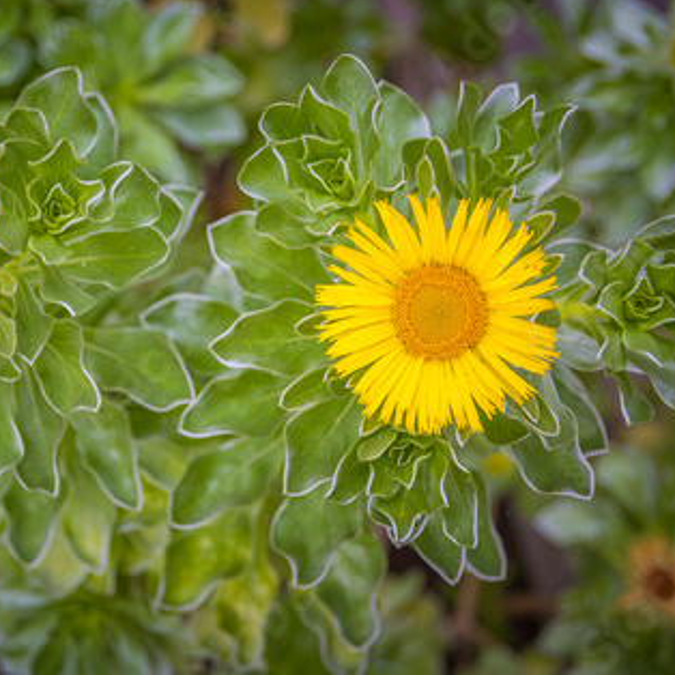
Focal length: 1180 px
Query: quick q: the leaf rosette at <24, 345> farther from cam than the blurred yellow flower at <663, 579>?
A) No B) Yes
Result: A
Query: quick q: the spot at <274, 256> farther from cam than the spot at <463, 3>?
A) No B) Yes
Result: A
Query: Estimate the distance between the camera and the flower center at <439, 312>.
A) 13.2 cm B) 24.8 cm
Result: B
Query: How far away does the spot at <405, 323> sit from the point where this was shot?
A) 50.4 cm B) 101.9 cm C) 12.3 cm D) 24.9 cm
Result: D
Query: How far are the leaf rosette at <24, 345> and the flower center at <439, 312> from each other?
A) 9.0 cm B) 2.0 cm C) 19.1 cm D) 4.3 cm
Result: A
Query: Checking: how far is the spot at <411, 357> from my camera right now?
A) 39.6 cm B) 62.6 cm C) 25.0 cm D) 99.0 cm
Result: C
